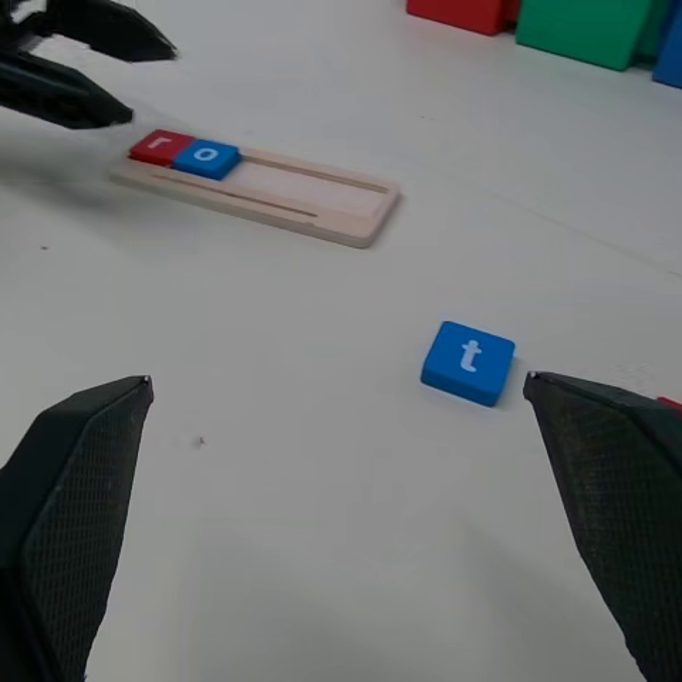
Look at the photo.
**Question:** Could you tell me the width of the blue block seen at (x=469, y=361)?
A. 4.4 centimeters
B. 9.1 centimeters
C. 6.3 centimeters
D. 3.0 centimeters
**Answer:** D. 3.0 centimeters

